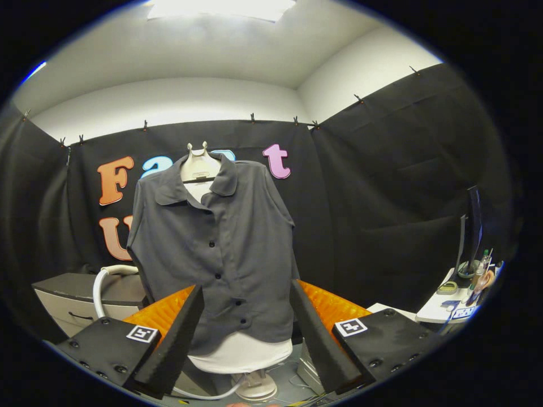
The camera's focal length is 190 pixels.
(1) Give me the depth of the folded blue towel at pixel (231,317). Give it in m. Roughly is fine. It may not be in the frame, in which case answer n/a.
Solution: n/a
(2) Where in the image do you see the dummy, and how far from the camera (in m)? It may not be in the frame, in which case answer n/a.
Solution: (199,167), 0.48 m
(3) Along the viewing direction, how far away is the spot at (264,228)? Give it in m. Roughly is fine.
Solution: 0.47
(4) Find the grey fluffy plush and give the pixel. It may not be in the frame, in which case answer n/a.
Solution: n/a
